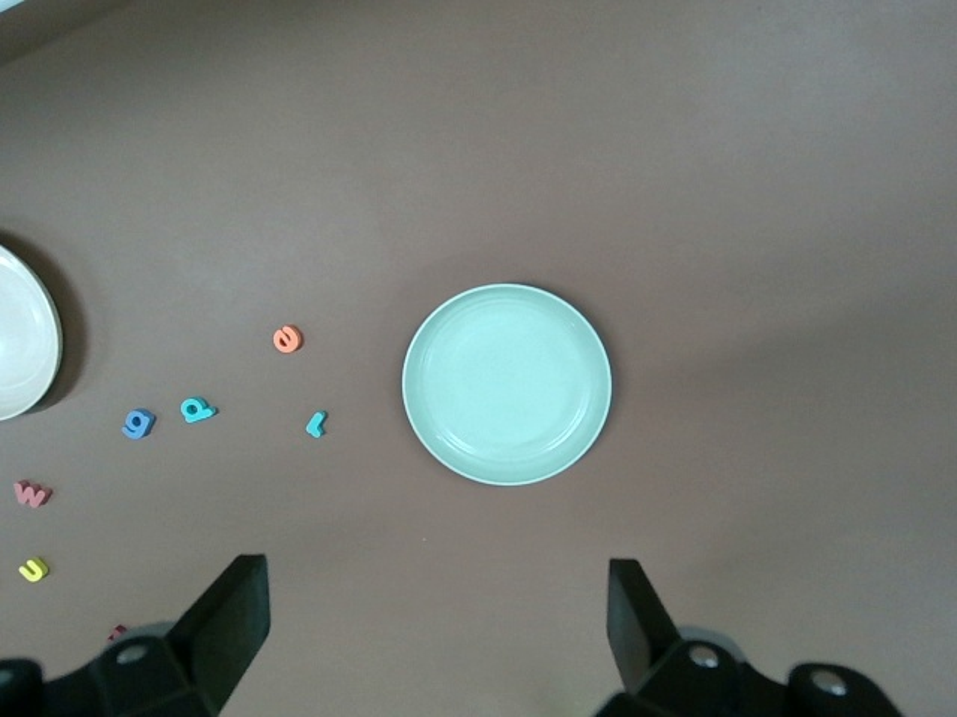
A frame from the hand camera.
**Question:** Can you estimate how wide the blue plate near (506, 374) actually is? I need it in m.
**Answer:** approx. 0.198 meters

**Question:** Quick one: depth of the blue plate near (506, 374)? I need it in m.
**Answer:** approx. 0.571 meters

